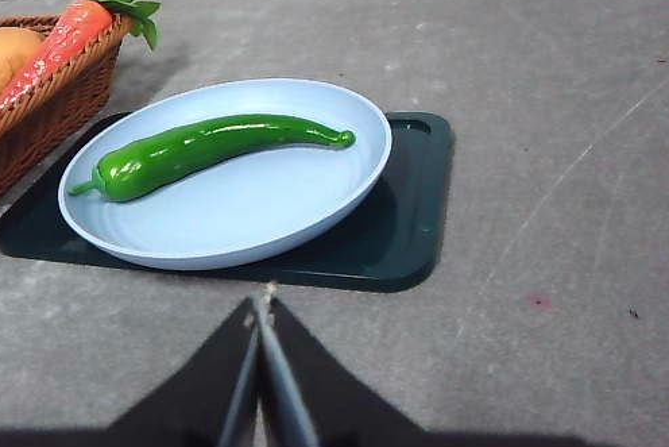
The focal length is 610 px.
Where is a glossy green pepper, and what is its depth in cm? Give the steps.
Position in the image: (207, 149)
Edge pixels: (88, 179), (317, 122)
Span in pixels = sqrt((317 - 88)^2 + (179 - 122)^2) = 236 px
Real span ≈ 14.5 cm
Distance from the camera = focal length * real span / span in pixels = 610 * 14.5 / 236 = 37.5 cm
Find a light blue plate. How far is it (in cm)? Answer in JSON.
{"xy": [250, 218], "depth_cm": 34.3}
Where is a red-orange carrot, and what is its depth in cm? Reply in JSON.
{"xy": [62, 38], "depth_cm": 46.8}
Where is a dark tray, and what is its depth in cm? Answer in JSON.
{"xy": [412, 231], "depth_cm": 31.0}
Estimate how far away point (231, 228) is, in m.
0.34
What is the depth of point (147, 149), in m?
0.37
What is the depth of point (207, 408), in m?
0.08
